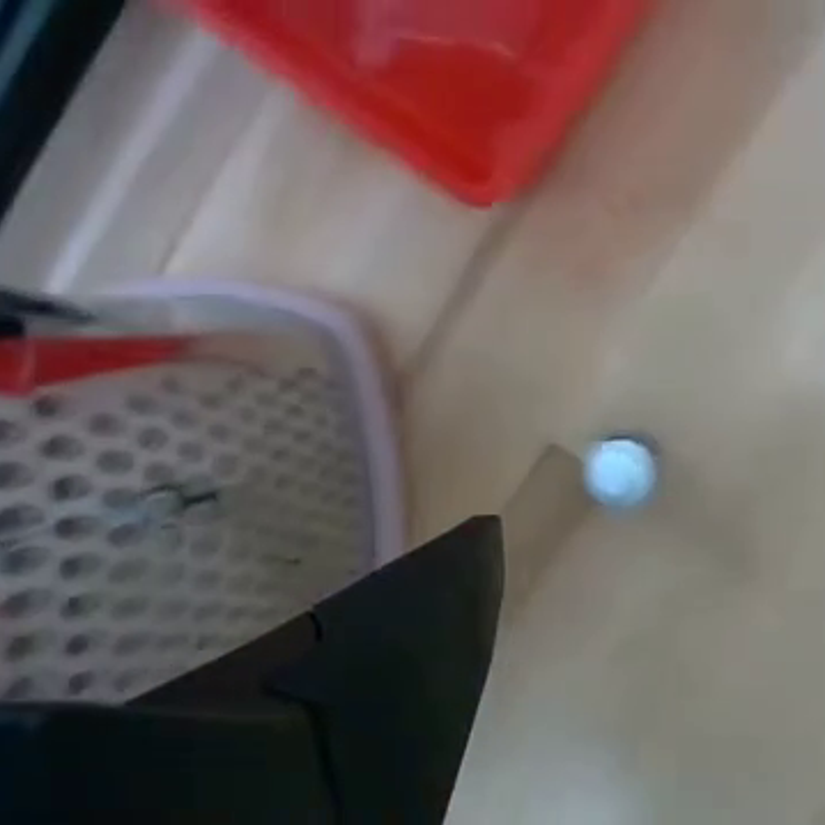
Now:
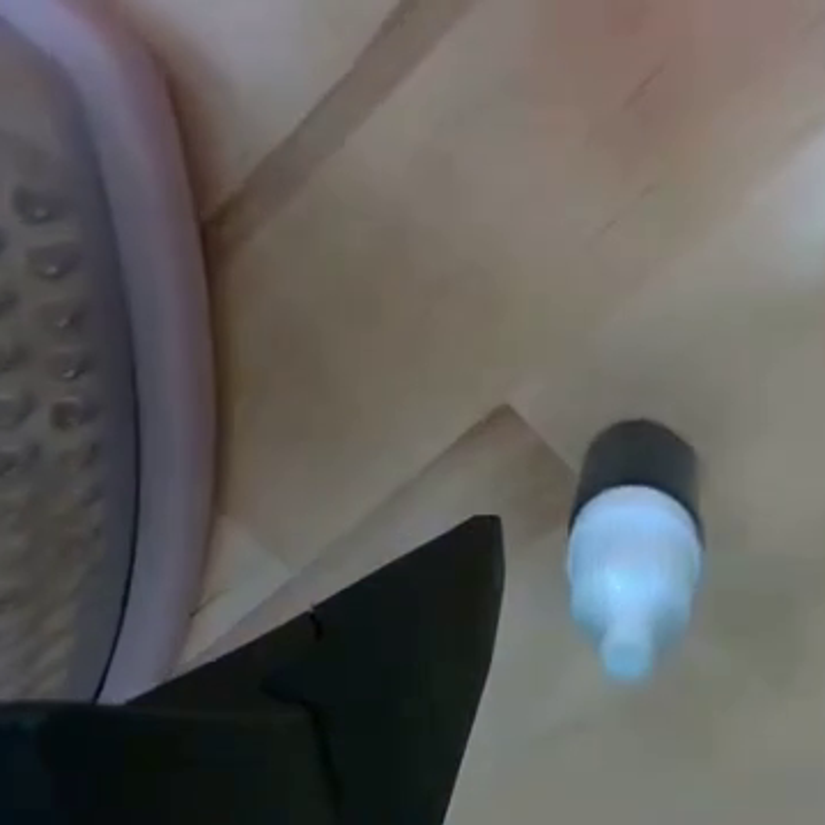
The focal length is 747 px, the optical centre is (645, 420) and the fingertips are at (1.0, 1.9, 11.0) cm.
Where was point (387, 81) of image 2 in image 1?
[469, 298]
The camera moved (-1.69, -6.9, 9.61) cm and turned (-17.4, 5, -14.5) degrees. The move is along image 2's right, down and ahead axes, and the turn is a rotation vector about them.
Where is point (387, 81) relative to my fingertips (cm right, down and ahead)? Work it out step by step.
Same point in image 1: (469, 298)
Lens distortion: small
With the camera's turn undone = (469, 298) rotated by (17.4, -5, 14.5) degrees = (447, -17)
Disparity in y = -17 − 81 = -98 px
Pixels from centre = -17 − 420 = -437 px
Depth = (focal length × move down − pixels from centre × move ahead) / disparity = (747 × (-6.9) − (-437) × 9.61) / (-98) = (-5154.3 − (-4199.57)) / (-98) = -954.73 / (-98) = 9.7 cm
Right of the camera = (x − centre x) × depth / focal length = (387 − 645) × 9.7 / 747 = -3.4 cm
Down from the camera = (y − centre y) × depth / focal length = (81 − 420) × 9.7 / 747 = -4.4 cm
From the fingertips = (right, down, depth) − fingertips = (-3.4, -4.4, 9.7) − (1.0, 1.9, 11.0) = (-4.4, -6.3, -1.3) cm
Between the fingers? no
